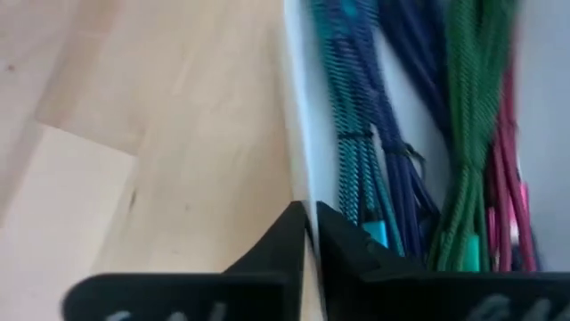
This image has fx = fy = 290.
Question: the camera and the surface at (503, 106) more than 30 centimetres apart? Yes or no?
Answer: no

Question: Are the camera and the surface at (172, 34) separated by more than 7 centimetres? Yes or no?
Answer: yes

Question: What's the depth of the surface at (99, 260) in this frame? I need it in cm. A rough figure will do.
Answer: 13 centimetres

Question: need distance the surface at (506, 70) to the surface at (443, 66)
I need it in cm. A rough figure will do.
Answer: 3 centimetres

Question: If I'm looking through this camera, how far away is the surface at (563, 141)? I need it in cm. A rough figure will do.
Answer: 14 centimetres

